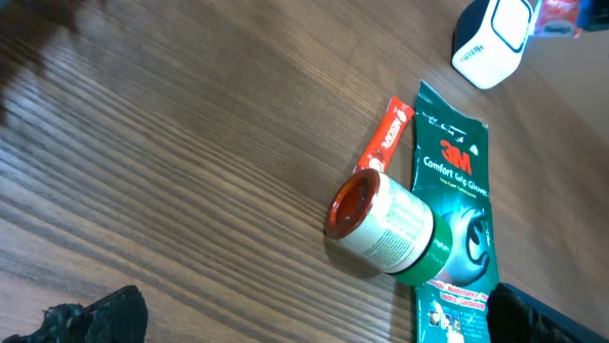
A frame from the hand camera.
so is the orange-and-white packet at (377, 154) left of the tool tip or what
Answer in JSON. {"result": false}
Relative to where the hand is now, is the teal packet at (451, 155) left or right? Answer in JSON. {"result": "right"}
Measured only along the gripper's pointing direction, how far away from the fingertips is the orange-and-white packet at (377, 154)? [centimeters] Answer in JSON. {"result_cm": 24}
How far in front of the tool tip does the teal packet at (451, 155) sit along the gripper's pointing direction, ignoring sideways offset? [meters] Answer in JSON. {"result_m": 0.29}
